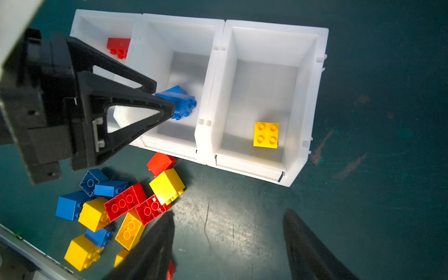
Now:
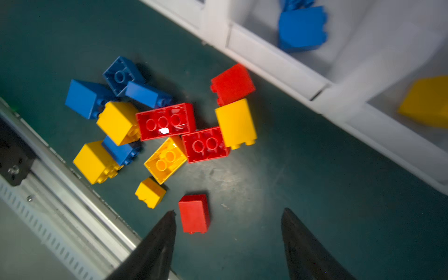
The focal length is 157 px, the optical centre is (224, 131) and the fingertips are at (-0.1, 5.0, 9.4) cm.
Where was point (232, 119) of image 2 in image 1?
[159, 185]
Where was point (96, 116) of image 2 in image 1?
[77, 215]
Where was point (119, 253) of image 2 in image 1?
out of view
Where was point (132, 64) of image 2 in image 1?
[98, 171]
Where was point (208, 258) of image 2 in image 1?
out of view
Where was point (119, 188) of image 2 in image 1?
[102, 267]
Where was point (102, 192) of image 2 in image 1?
[89, 277]
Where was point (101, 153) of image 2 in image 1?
[84, 242]
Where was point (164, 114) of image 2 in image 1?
[122, 197]
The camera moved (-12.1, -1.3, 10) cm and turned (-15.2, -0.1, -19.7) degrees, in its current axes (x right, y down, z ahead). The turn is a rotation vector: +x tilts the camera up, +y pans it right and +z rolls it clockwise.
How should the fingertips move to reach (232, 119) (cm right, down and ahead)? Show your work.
Same point in image 1: (159, 185)
Lens distortion: small
Without the rotation = (159, 185) rotated by (15.2, 0.1, 19.7) degrees = (155, 118)
Shift in x = 155 - 232 = -77 px
Pixels from centre = 155 - 224 = -69 px
Depth = (focal length * move right - pixels from centre * move ahead) / shift = (157 * (-12.1) - (-69) * 10) / (-77) = (-1899.7 - (-690)) / (-77) = -1209.7 / (-77) = 15.7 cm
Right of the camera = (x - centre x) * depth / focal length = (232 - 224) * 15.7 / 157 = 0.8 cm
Down from the camera = (y - centre y) * depth / focal length = (119 - 131) * 15.7 / 157 = -1.2 cm
From the fingertips = (right, down, depth) - fingertips = (0.8, -1.2, 15.7) - (-0.1, 5.0, 9.4) = (0.9, -6.2, 6.3) cm
Is that point where the fingertips would close? no
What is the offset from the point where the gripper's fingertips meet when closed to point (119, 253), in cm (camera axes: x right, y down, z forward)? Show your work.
Same point in image 1: out of view, so can't triangulate
Depth: about 24.1 cm
Right of the camera: about -16.2 cm
Down from the camera: about 17.6 cm
From the fingertips = (right, down, depth) - fingertips = (-16.2, 17.6, 24.1) - (-0.1, 5.0, 9.4) = (-16.1, 12.6, 14.7) cm
Is that point where the fingertips would close? no
